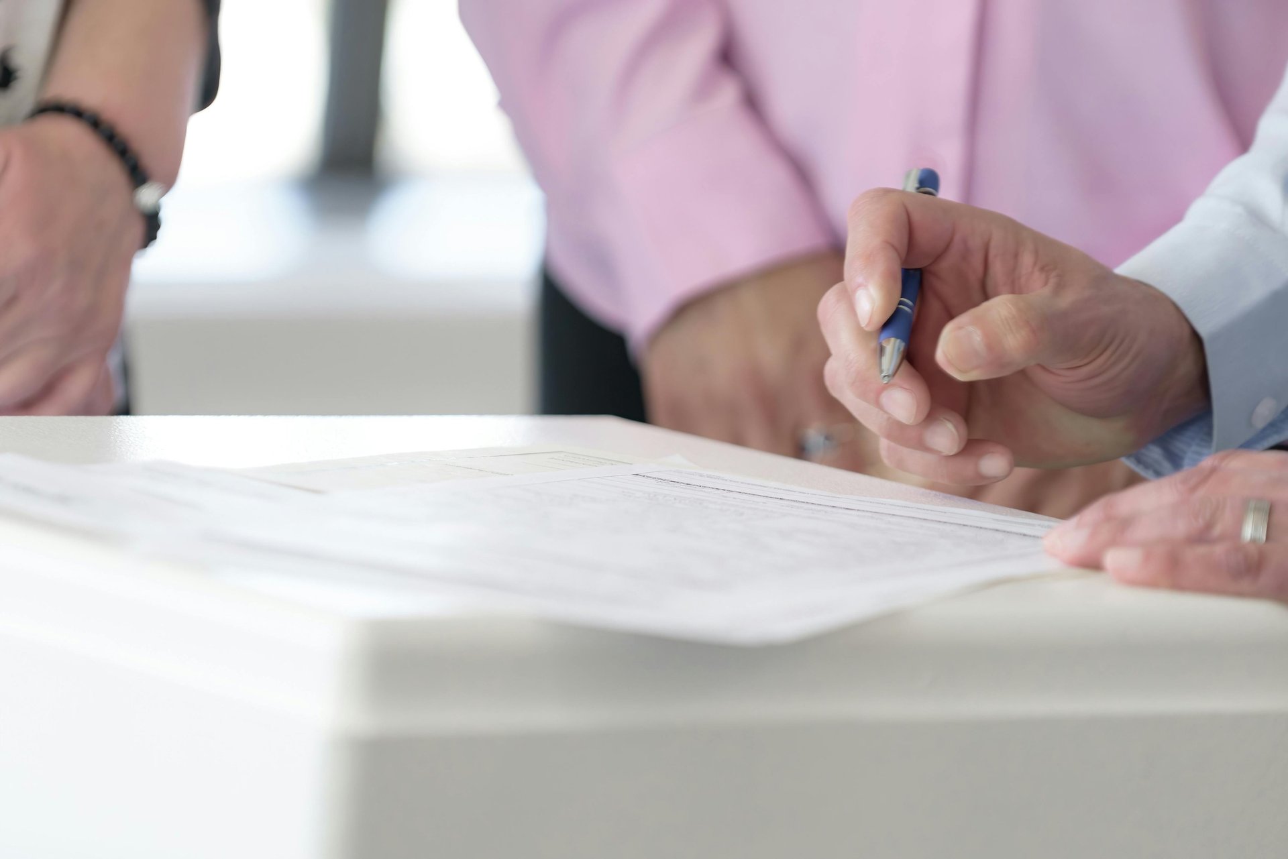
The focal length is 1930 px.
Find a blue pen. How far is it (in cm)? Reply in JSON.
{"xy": [905, 292], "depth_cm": 78.0}
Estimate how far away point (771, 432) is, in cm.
106.0
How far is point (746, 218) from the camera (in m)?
1.063
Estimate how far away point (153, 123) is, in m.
0.926
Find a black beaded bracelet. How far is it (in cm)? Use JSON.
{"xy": [128, 161], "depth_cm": 90.2}
